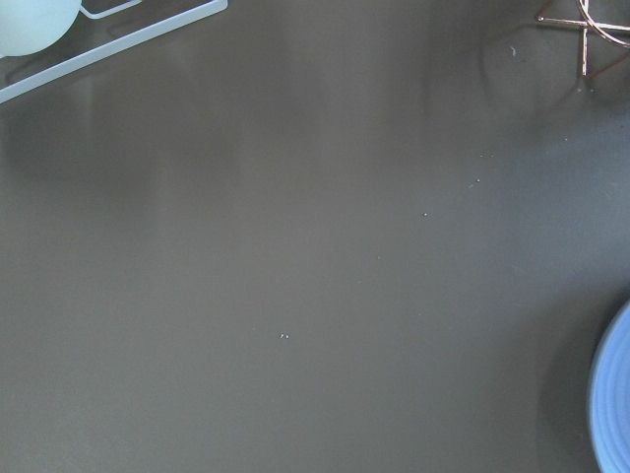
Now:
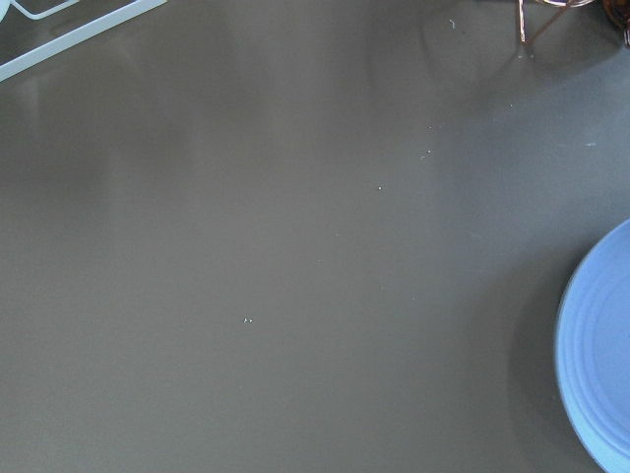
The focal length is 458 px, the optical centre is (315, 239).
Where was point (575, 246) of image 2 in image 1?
[617, 288]
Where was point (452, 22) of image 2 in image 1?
[513, 49]
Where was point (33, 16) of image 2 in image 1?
[92, 15]
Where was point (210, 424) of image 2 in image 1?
[239, 435]
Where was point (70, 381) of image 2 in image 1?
[106, 382]
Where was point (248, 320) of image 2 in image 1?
[284, 336]
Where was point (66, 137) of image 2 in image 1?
[117, 140]
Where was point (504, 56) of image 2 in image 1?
[563, 88]
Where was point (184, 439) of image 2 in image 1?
[213, 447]
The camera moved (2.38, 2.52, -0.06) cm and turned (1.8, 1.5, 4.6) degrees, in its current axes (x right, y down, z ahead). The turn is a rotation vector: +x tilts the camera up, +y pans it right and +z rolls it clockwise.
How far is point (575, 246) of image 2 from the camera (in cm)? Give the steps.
In image 1: (617, 288)
Lens distortion: small
Corrected for the turn = (617, 288) rotated by (-1.8, -1.5, -4.6) degrees = (604, 278)
Shift in y = 278 - 246 = 32 px
Pixels from centre = 278 - 239 = 39 px
Depth = (focal length * move down - pixels from centre * move ahead) / shift = (458 * 2.52 - 39 * (-0.06)) / 32 = (1154.16 - (-2.34)) / 32 = 1156.5 / 32 = 36.1 cm
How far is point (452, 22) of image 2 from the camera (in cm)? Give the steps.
In image 1: (513, 49)
Lens distortion: small
Corrected for the turn = (513, 49) rotated by (-1.8, -1.5, -4.6) degrees = (482, 53)
Shift in y = 53 - 22 = 31 px
Pixels from centre = 53 - 239 = -186 px
Depth = (focal length * move down - pixels from centre * move ahead) / shift = (458 * 2.52 - (-186) * (-0.06)) / 31 = (1154.16 - 11.16) / 31 = 1143 / 31 = 36.9 cm
